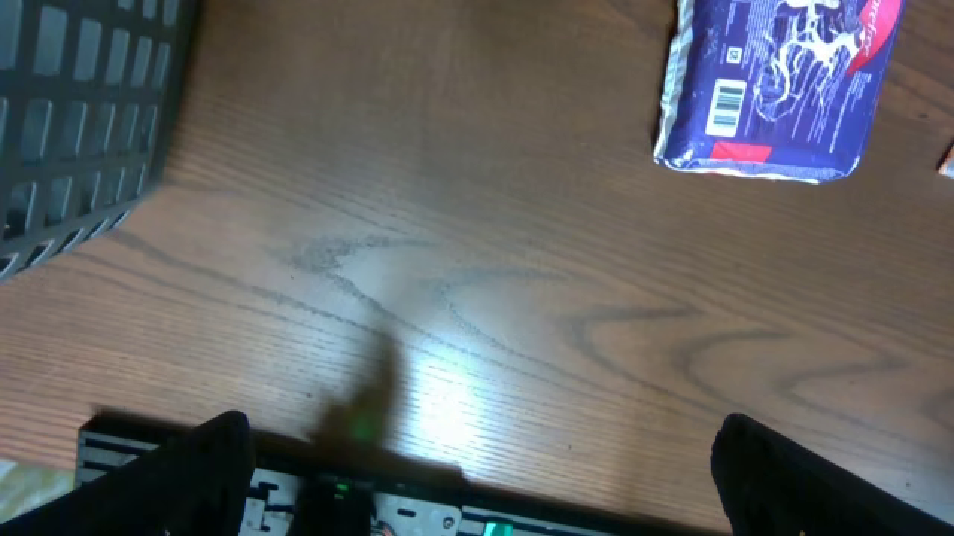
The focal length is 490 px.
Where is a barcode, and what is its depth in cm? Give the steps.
Position in the image: (731, 88)
Edge pixels: (720, 136), (731, 80)
Apparent span = √((731 − 720)² + (136 − 80)²) = 57 px
Physical span ≈ 3.3 cm
Depth = focal length × physical span / apparent span = 490 × 3.3 / 57 = 28.4 cm
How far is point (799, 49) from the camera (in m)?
0.29
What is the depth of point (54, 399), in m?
0.37
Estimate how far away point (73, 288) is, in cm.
34.8
